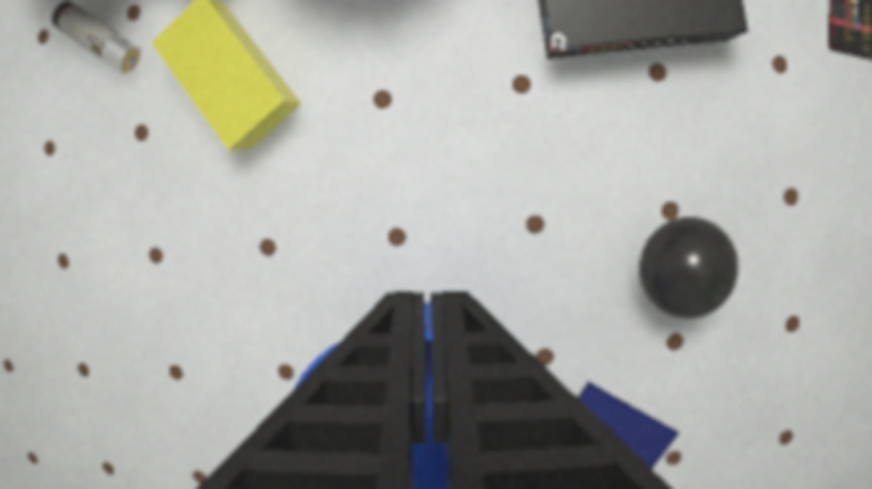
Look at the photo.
Operator: Needed: the hand-frame displacement taking the fingertips to the block at 224,73.
Options: right by 7.8 cm, up by 1.9 cm, forward by 13.1 cm | left by 7.8 cm, up by 1.9 cm, forward by 13.1 cm
Robot: left by 7.8 cm, up by 1.9 cm, forward by 13.1 cm
Operator: How far away along the pointing direction is the battery from the gripper fingertips?
Options: 8.0 cm | 15.5 cm
Robot: 15.5 cm
Operator: to point at the battery how must the gripper move in left right and up down
Options: right by 14.7 cm, up by 3.3 cm | right by 14.7 cm, down by 3.3 cm | left by 14.7 cm, down by 3.3 cm | left by 14.7 cm, up by 3.3 cm
Robot: left by 14.7 cm, up by 3.3 cm
Operator: Which of the point at 440,100 or the point at 6,423 is nearest the gripper's fingertips?
Options: the point at 6,423 | the point at 440,100
Robot: the point at 440,100
Operator: Estimate how much forward motion is left before the fingertips draw even with the ball.
Options: 7.6 cm | 16.4 cm
Robot: 7.6 cm
Operator: Is the ball further left than the gripper is?
Options: Yes | No
Robot: No
